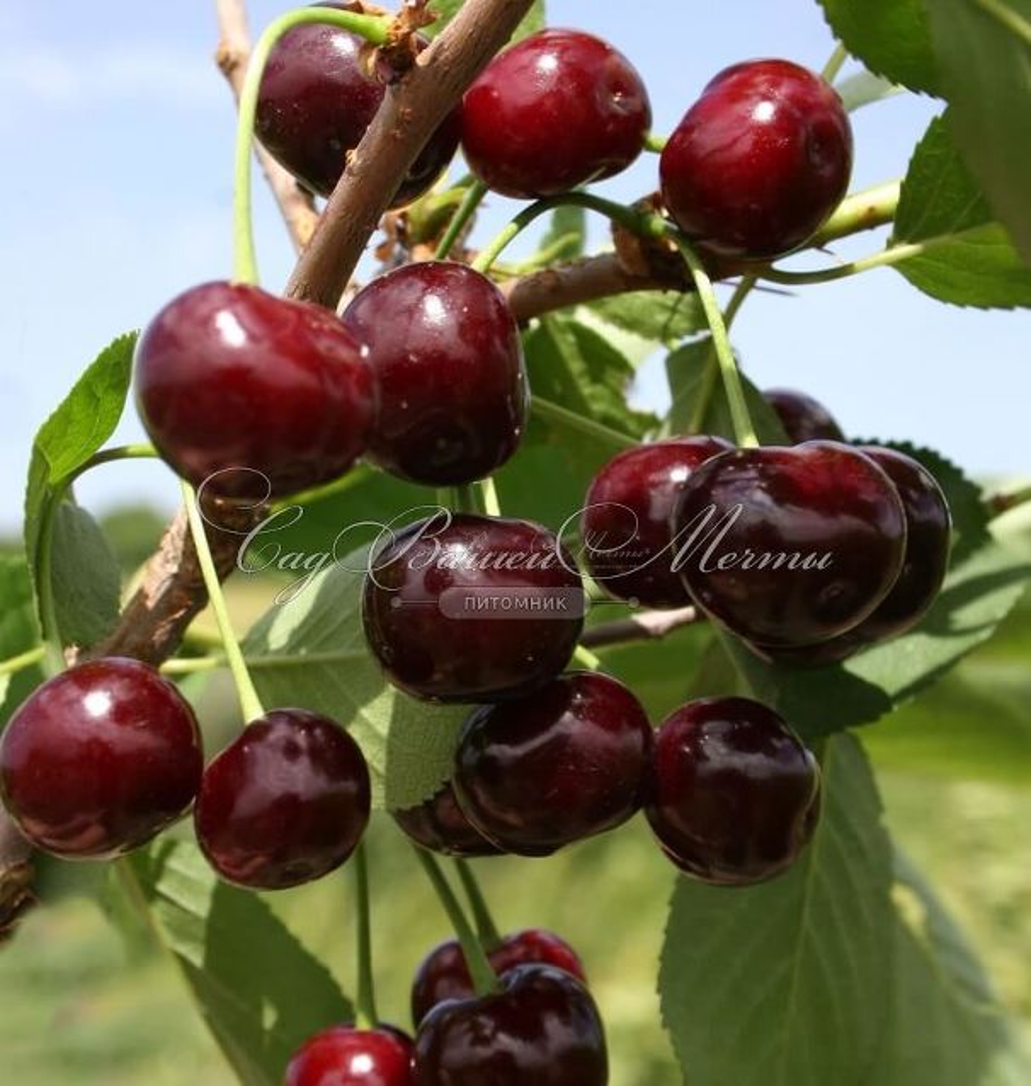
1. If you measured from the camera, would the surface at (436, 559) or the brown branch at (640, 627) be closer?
the surface at (436, 559)
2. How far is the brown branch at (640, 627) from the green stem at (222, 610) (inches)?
3.3 inches
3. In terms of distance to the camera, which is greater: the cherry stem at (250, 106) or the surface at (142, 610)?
the surface at (142, 610)
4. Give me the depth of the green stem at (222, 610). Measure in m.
0.298 metres
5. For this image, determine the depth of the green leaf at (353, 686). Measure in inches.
12.9 inches
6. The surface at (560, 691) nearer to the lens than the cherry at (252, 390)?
no
